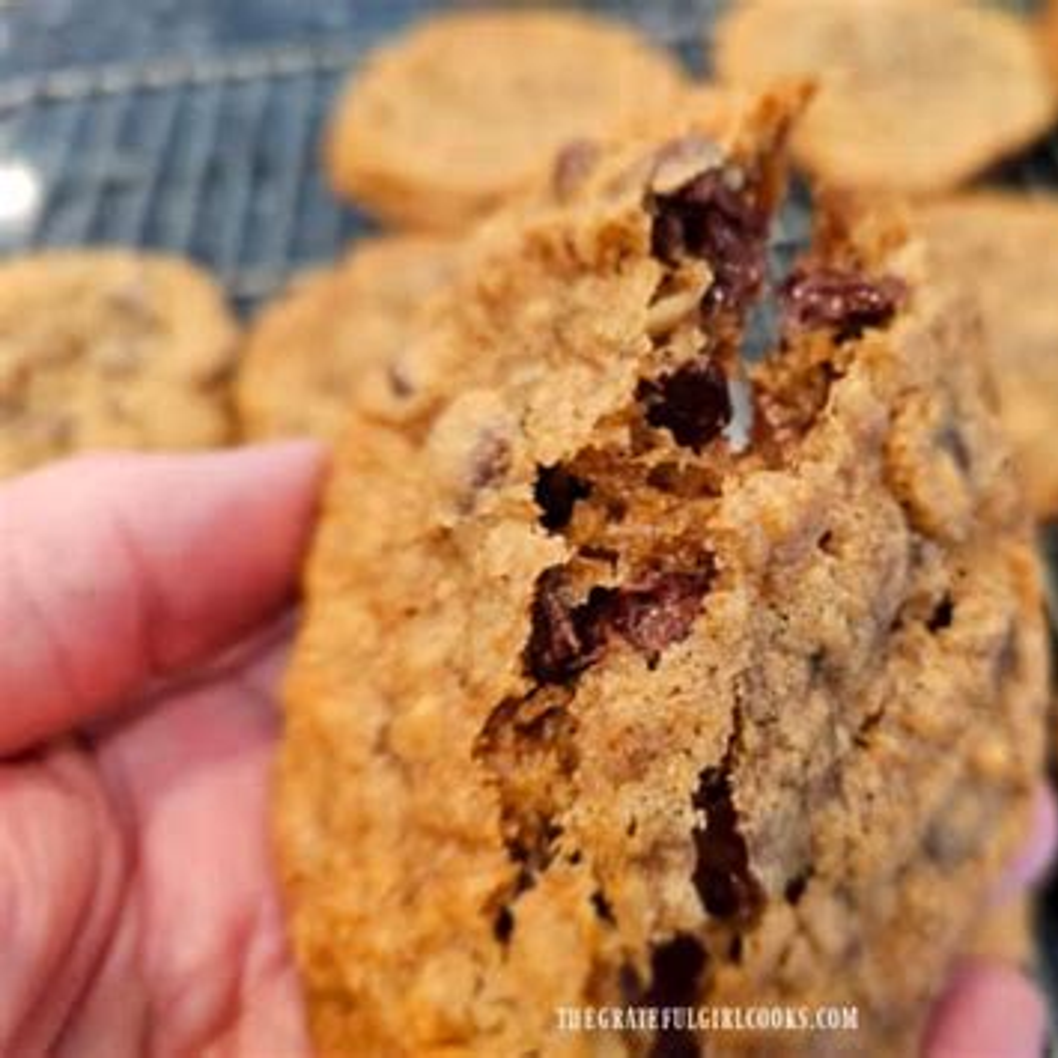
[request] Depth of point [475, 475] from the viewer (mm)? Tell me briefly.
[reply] Point [475, 475] lies at roughly 294 millimeters from the camera.
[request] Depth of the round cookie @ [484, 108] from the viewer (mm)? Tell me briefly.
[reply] The round cookie @ [484, 108] lies at roughly 467 millimeters from the camera.
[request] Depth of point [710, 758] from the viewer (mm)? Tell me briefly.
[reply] Point [710, 758] lies at roughly 272 millimeters from the camera.
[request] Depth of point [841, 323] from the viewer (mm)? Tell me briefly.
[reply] Point [841, 323] lies at roughly 300 millimeters from the camera.
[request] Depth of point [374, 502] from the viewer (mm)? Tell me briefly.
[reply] Point [374, 502] lies at roughly 311 millimeters from the camera.
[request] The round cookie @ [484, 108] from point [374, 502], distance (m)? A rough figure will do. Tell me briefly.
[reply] The straight-line distance between the round cookie @ [484, 108] and point [374, 502] is 0.17 meters.
